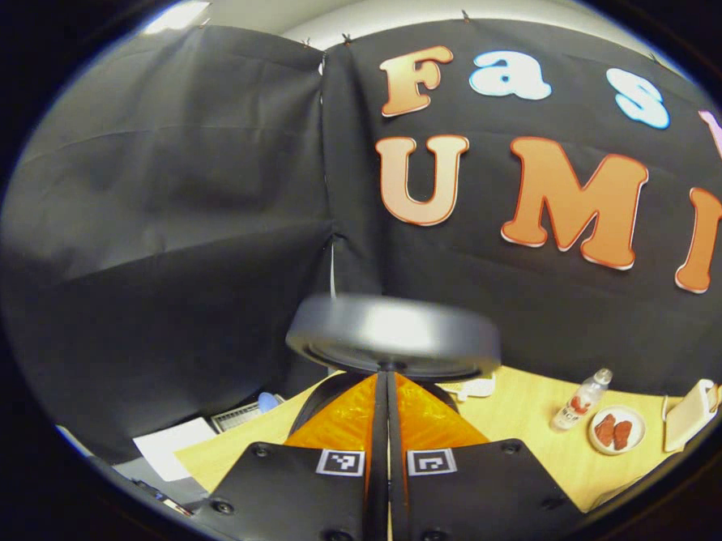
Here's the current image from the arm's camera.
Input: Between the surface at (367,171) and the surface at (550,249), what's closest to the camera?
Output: surface at (550,249)
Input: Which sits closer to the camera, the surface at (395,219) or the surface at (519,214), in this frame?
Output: surface at (519,214)
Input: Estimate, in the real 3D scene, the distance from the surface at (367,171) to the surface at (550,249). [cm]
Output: 70.2
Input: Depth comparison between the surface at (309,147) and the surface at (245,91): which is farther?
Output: surface at (309,147)
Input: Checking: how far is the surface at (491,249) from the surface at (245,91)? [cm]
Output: 98.9
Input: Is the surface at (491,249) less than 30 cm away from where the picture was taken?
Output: no
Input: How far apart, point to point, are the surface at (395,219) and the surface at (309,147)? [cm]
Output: 48.7
